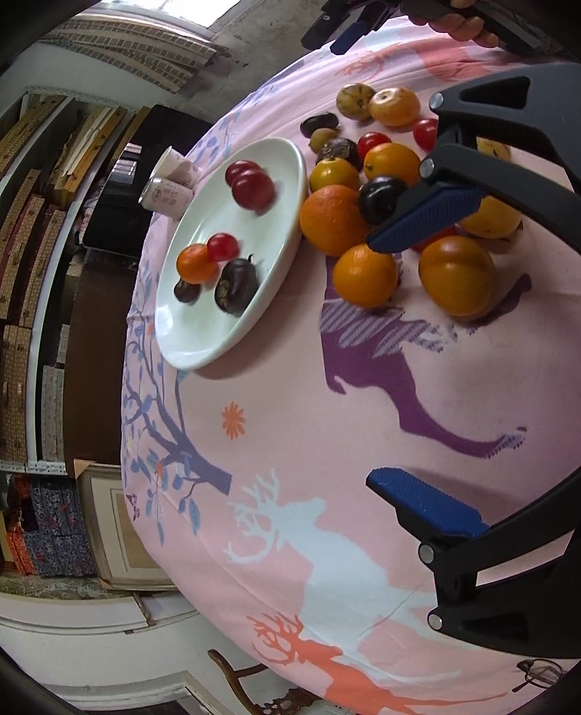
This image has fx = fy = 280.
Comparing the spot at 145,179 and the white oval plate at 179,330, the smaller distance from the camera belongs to the white oval plate at 179,330.
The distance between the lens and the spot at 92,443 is 84 cm.
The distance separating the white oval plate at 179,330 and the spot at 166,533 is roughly 29 cm.
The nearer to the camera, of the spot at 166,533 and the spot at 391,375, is the spot at 391,375.
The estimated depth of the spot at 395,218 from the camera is 8 cm.
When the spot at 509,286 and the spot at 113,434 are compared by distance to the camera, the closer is the spot at 509,286.
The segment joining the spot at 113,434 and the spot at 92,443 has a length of 10 cm.
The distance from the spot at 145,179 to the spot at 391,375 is 134 cm.
